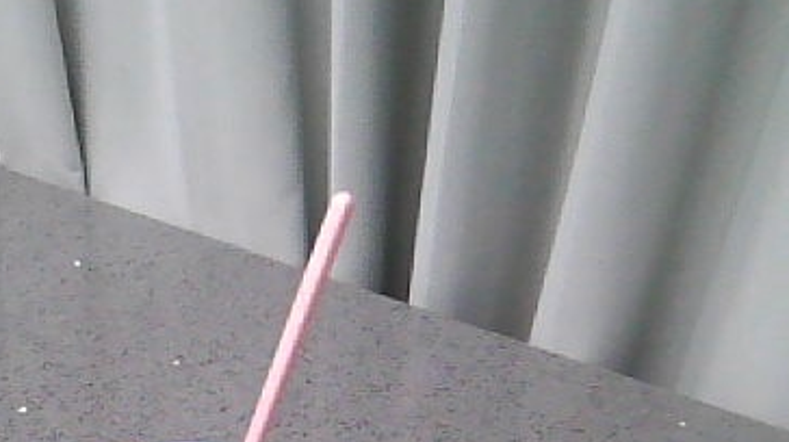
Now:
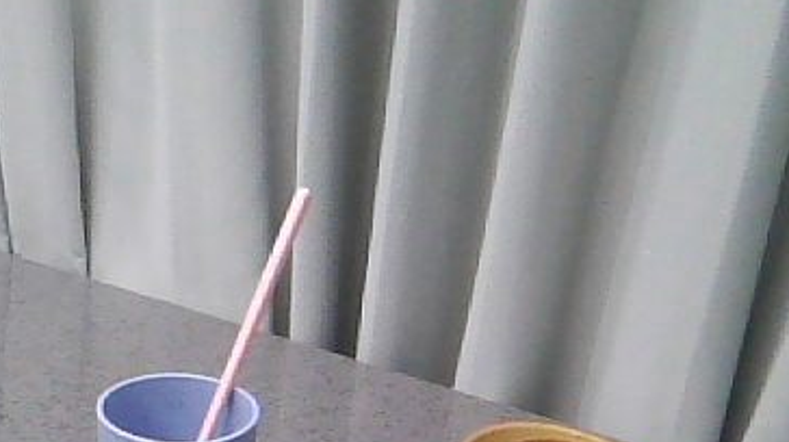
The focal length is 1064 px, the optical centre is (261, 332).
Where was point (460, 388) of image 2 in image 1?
[540, 344]
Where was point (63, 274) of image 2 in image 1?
[58, 191]
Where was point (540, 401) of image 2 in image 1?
[636, 358]
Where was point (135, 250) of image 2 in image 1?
[139, 165]
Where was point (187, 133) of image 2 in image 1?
[192, 29]
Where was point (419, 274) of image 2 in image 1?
[486, 202]
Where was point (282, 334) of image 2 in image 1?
hidden
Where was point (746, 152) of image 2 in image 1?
out of view
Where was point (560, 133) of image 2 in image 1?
[680, 34]
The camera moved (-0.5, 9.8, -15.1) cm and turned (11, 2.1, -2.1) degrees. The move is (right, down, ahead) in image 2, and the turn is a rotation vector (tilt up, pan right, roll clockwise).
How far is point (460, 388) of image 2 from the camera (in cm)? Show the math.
Same point in image 1: (540, 344)
Lens distortion: small
With the camera's turn undone = (540, 344) rotated by (-11, -2.1, 2.1) degrees = (500, 560)
Disparity in y = 560 - 388 = 172 px
Pixels from centre = 560 - 332 = 228 px
Depth = (focal length × move down - pixels from centre × move ahead) / disparity = (1064 × 9.8 - 228 × (-15.1)) / 172 = (10427.2 - (-3442.8)) / 172 = 13870 / 172 = 80.6 cm
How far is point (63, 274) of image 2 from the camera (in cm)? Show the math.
Same point in image 1: (58, 191)
Lens distortion: small
With the camera's turn undone = (58, 191) rotated by (-11, -2.1, 2.1) degrees = (20, 388)
Disparity in y = 388 - 274 = 114 px
Pixels from centre = 388 - 332 = 56 px
Depth = (focal length × move down - pixels from centre × move ahead) / disparity = (1064 × 9.8 - 56 × (-15.1)) / 114 = (10427.2 - (-845.6)) / 114 = 11272.8 / 114 = 98.9 cm
